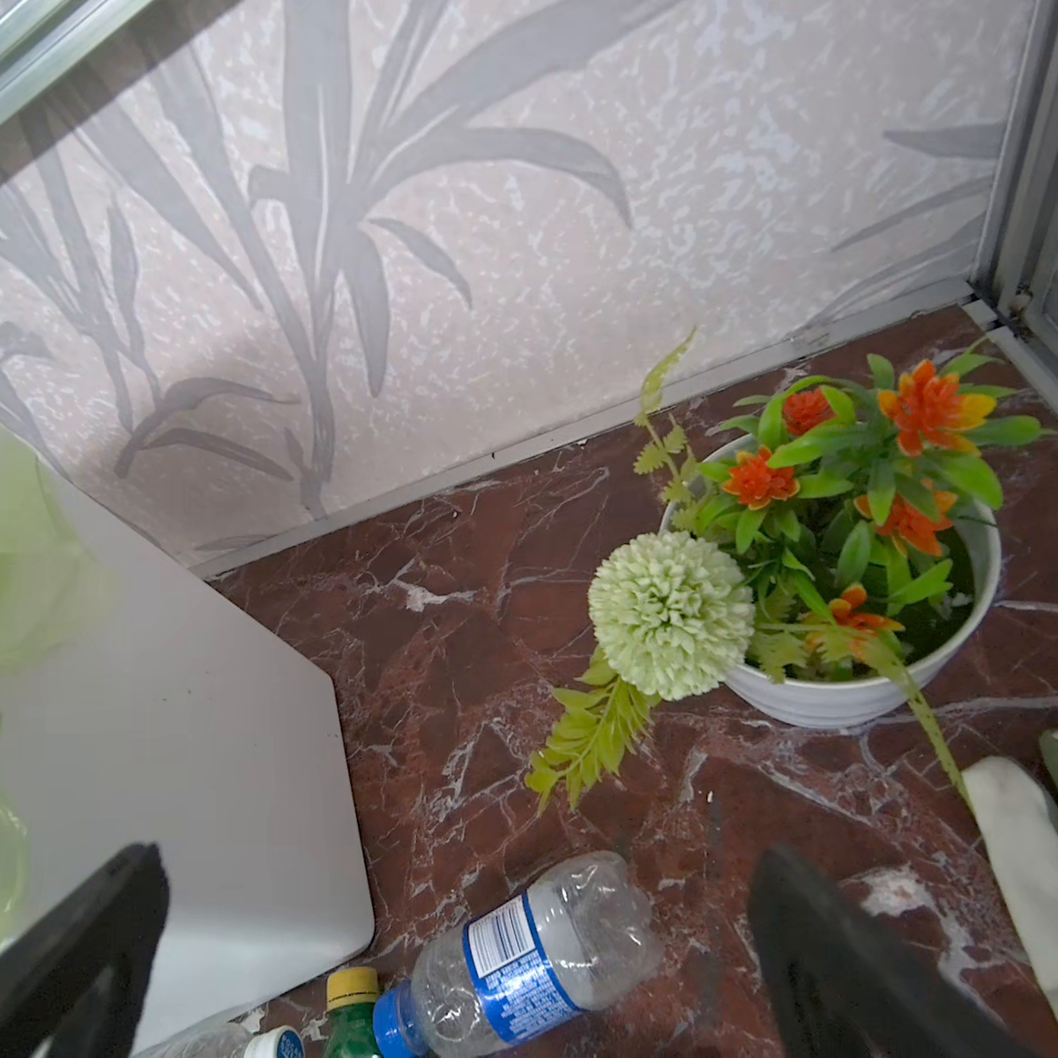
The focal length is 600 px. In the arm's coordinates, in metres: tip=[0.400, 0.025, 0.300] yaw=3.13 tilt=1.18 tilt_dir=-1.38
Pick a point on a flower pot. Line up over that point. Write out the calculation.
Flower pot: pixel (808, 703)
Spot straight below the gripper: (700, 979)
Error right in the image ≈ 0.079 m
Error up in the image ≈ 0.084 m
Image right, in the arm's axes = (cos(yaw), sin(yaw)) = (cos(3.13), sin(3.13)) = (-1.000, 0.012)
Image up, in the arm's axes = (-sin(yaw), cos(yaw)) = (-0.012, -1.000)
Move = error right * image right + error up * image up = 0.079 * (-1.000, 0.012) + 0.084 * (-0.012, -1.000) = (-0.080, -0.083) m
Goal = tip + move = (0.400, 0.025) + (-0.080, -0.083) = (0.320, -0.058) m
Length of the move = sqrt((-0.080)^2 + (-0.083)^2) = 0.115 m
Lined up before the move (within 0.02 m)? 0.115 >= 0.02, so no
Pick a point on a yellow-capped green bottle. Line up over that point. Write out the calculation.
Yellow-capped green bottle: pixel (355, 994)
Spot straight below the gripper: (700, 979)
Error right in the image ≈ -0.184 m
Error up in the image ≈ -0.001 m
Image right, in the arm's axes = (cos(yaw), sin(yaw)) = (cos(3.13), sin(3.13)) = (-1.000, 0.012)
Image up, in the arm's axes = (-sin(yaw), cos(yaw)) = (-0.012, -1.000)
Move = error right * image right + error up * image up = -0.184 * (-1.000, 0.012) + (-0.001) * (-0.012, -1.000) = (0.184, -0.001) m
Goal = tip + move = (0.400, 0.025) + (0.184, -0.001) = (0.584, 0.024) m
Length of the move = sqrt(0.184^2 + (-0.001)^2) = 0.184 m
Lined up before the move (within 0.02 m)? 0.184 >= 0.02, so no
